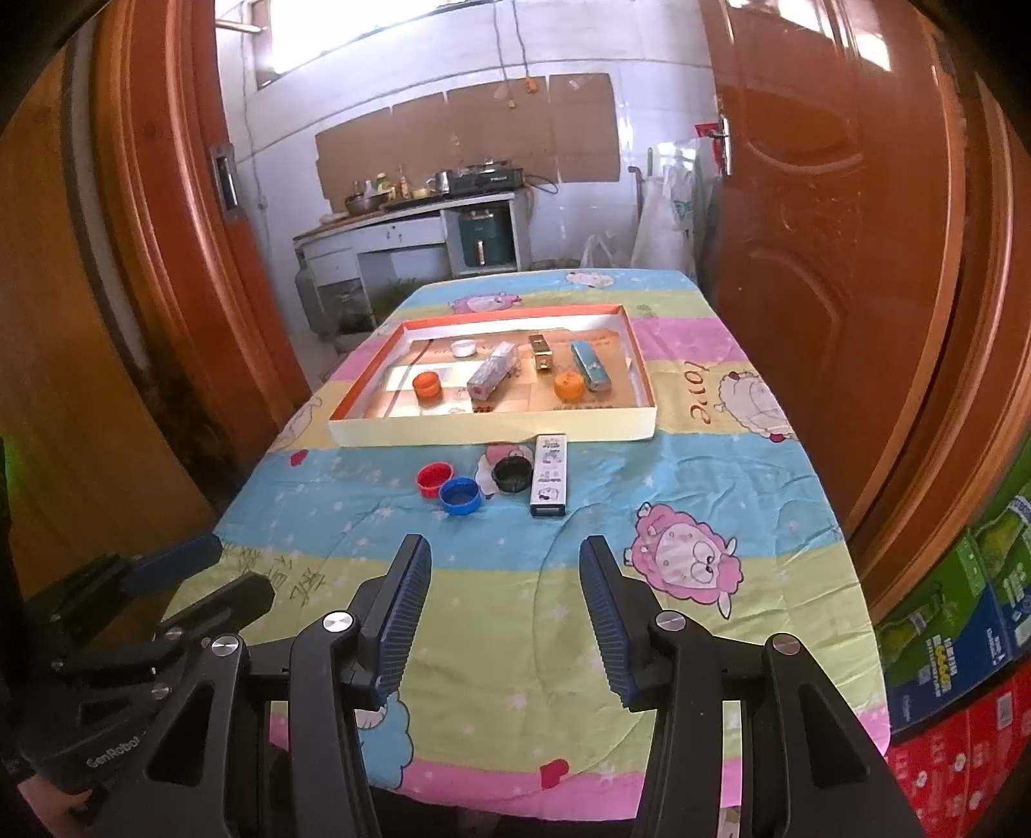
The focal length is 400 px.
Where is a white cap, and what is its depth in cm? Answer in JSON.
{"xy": [462, 347], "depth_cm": 46.3}
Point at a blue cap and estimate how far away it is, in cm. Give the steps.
Pixel: (459, 495)
Edge pixels: (441, 503), (479, 489)
Span in the image = √((479 − 441)² + (503 − 489)²) = 40 px
Actual span ≈ 3.1 cm
Depth = focal length × actual span ÷ span in the image = 400 × 3.1 ÷ 40 = 31.0 cm
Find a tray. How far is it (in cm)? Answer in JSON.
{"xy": [490, 429], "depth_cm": 33.2}
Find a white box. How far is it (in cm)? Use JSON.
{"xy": [549, 476], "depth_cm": 29.1}
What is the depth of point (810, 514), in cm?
23.3
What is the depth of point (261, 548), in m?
0.28
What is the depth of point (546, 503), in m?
0.27
